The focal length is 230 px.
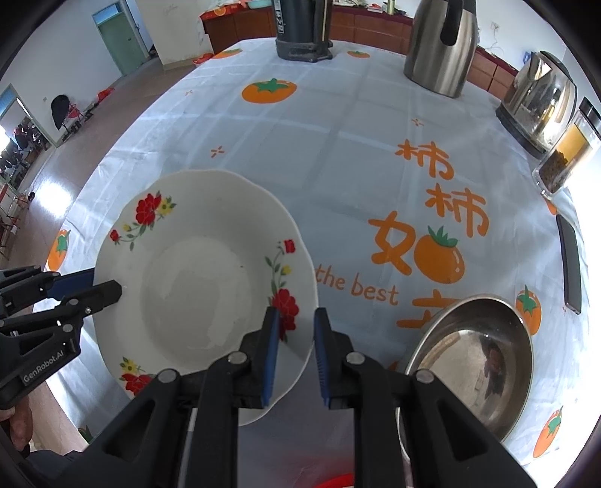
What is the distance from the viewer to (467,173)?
21.9cm

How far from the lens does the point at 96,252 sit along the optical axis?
220 millimetres

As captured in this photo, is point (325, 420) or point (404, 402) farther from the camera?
point (325, 420)

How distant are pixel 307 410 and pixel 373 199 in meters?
0.20

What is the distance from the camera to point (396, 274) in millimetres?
184

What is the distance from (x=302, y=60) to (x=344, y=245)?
1.391ft

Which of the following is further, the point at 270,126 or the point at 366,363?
the point at 270,126

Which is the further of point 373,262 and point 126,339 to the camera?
point 373,262

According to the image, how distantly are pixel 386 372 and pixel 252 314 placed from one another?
9.8cm

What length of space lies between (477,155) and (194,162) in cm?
39.5

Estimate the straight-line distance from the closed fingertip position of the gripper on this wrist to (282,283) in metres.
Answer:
0.02

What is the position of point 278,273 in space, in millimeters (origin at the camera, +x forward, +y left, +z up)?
(136, 9, -10)

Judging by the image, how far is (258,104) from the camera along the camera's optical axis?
0.951 ft

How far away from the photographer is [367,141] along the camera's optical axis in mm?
243

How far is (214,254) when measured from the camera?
0.16 m

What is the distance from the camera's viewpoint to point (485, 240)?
0.19m

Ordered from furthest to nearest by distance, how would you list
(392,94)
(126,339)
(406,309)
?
(392,94) → (406,309) → (126,339)

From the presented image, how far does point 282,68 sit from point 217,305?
448 millimetres

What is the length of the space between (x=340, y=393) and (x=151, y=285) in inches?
6.37

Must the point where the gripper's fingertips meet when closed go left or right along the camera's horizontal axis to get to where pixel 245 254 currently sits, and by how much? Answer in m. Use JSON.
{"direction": "left", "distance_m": 0.034}

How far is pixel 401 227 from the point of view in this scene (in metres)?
0.20

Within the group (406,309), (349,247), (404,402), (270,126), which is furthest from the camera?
(270,126)

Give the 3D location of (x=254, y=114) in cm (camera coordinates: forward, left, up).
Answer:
(27.9, 5.6, 20.2)

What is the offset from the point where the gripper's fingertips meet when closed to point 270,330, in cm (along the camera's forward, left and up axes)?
(-3.2, 1.1, 0.4)

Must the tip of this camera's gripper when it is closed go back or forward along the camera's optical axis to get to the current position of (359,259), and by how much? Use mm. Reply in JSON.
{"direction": "forward", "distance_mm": 63}

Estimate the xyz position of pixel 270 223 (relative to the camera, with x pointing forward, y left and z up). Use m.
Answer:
(0.138, 0.014, 0.020)

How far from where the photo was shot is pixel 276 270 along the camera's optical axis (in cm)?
13.7
